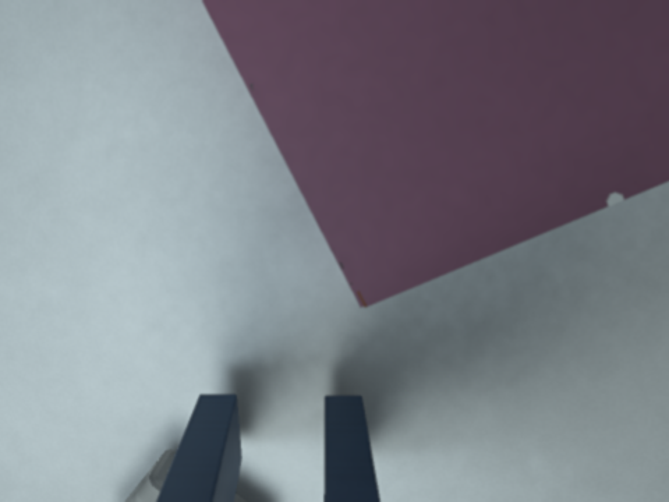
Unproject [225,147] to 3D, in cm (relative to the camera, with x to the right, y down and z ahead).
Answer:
(-2.4, -2.3, 11.2)

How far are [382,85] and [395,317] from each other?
0.173ft

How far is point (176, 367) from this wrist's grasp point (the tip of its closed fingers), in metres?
0.03

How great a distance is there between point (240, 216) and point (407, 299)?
0.04 m

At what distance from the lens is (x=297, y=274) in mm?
119

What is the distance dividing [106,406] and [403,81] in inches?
4.38

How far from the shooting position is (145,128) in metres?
0.11

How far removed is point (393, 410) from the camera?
126mm

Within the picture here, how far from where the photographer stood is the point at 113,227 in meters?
0.12

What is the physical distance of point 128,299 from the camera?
0.13 metres

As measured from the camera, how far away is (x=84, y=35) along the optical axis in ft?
0.36

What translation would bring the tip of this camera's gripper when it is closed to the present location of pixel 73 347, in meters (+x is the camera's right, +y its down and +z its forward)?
(-0.055, -0.018, 0.007)

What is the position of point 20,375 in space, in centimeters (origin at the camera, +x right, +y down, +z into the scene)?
(-8.5, 3.4, 13.6)

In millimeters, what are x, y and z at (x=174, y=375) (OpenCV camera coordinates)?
(-41, 32, 131)

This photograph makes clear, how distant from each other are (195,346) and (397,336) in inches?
1.96

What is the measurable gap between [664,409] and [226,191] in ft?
0.36

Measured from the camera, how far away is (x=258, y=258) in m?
0.12

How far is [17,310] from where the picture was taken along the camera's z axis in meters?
0.13

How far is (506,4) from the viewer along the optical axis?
0.281ft
